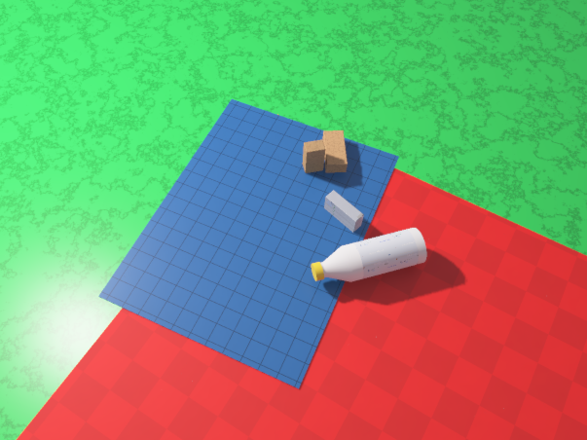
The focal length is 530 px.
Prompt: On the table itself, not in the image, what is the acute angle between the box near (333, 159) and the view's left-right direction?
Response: Approx. 87°

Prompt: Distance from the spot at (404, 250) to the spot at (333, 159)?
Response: Approx. 23.6 cm

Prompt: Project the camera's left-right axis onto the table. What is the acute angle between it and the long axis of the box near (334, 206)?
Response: Approx. 45°

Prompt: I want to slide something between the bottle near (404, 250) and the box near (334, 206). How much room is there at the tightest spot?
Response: Approx. 3.8 cm

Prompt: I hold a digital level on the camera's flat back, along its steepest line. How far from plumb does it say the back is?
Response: Approx. 59°

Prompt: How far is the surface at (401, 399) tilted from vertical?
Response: Approx. 90°

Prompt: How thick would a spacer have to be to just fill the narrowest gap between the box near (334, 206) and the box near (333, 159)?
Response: Approx. 6.5 cm

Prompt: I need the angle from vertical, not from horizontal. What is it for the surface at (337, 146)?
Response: Approx. 90°

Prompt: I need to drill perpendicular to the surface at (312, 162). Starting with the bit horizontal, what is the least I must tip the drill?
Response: Approx. 0°

